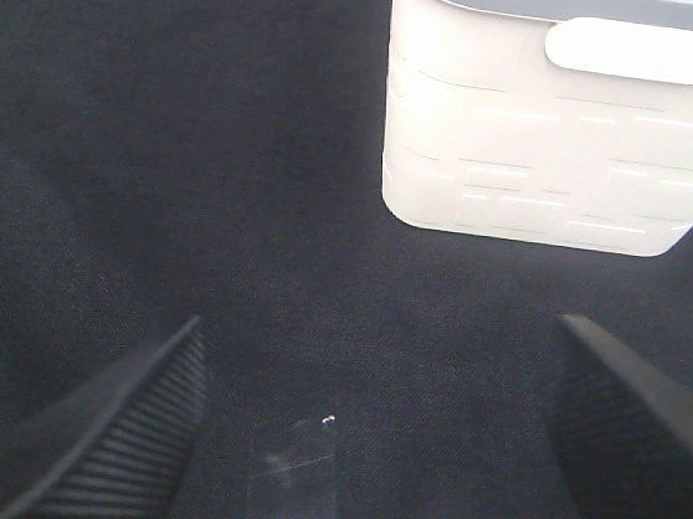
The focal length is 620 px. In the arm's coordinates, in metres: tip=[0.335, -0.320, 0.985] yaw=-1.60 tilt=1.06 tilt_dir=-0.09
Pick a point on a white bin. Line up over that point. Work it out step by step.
White bin: pixel (575, 122)
Where the gripper would land: below the picture
Error right in the picture ~ 0.123 m
Error up in the picture ~ 0.192 m
Picture right, in the arm's axes = (cos(yaw), sin(yaw)) = (cos(-1.60), sin(-1.60)) = (-0.029, -1.000)
Picture up, in the arm's axes = (-sin(yaw), cos(yaw)) = (1.000, -0.029)
Move = error right * picture right + error up * picture up = 0.123 * (-0.029, -1.000) + 0.192 * (1.000, -0.029) = (0.188, -0.129) m
Goal = tip + move = (0.335, -0.320) + (0.188, -0.129) = (0.523, -0.449) m
Length of the move = sqrt(0.188**2 + (-0.129)**2) = 0.228 m
Lined up before the move (within 0.02 m)? 0.228 >= 0.02, so no
